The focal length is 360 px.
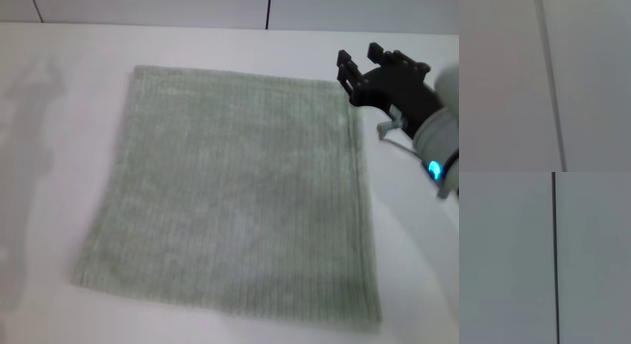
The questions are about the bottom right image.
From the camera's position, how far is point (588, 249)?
15.42 inches

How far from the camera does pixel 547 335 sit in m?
0.434

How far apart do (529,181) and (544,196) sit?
0.021 m

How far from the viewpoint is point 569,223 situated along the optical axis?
381mm

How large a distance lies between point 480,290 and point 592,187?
18.4 cm

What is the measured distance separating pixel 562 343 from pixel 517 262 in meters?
0.111

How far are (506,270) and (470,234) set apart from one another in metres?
0.059

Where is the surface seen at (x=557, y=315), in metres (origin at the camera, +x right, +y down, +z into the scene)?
(0.014, 0.067, 0.425)

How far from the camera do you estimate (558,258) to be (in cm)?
40.3

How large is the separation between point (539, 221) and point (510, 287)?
0.092m

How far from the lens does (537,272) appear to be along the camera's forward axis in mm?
414

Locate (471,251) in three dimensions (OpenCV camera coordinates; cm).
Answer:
(-8.7, -0.8, 42.6)

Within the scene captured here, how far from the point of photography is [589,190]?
0.366 meters

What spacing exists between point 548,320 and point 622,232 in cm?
13.5

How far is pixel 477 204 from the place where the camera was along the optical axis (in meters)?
0.398

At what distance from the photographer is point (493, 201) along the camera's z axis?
1.288ft

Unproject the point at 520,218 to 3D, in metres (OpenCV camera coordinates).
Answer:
(-0.027, -0.043, 0.391)

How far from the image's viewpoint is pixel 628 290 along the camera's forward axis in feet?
1.296
